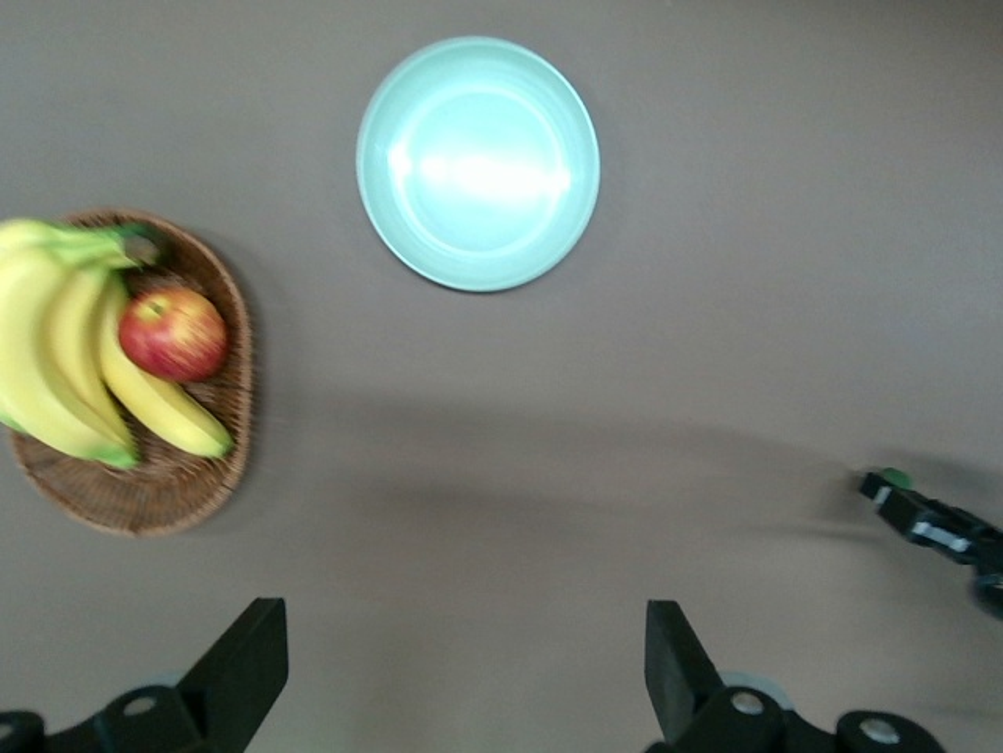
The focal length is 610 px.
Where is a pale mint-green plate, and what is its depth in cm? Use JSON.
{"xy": [478, 152], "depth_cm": 51.3}
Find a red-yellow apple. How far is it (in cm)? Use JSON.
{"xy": [173, 330], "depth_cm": 46.7}
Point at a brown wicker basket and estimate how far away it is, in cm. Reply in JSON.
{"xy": [159, 498], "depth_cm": 54.8}
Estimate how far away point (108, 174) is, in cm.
51.1
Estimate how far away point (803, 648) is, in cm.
61.3
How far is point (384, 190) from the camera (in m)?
0.507
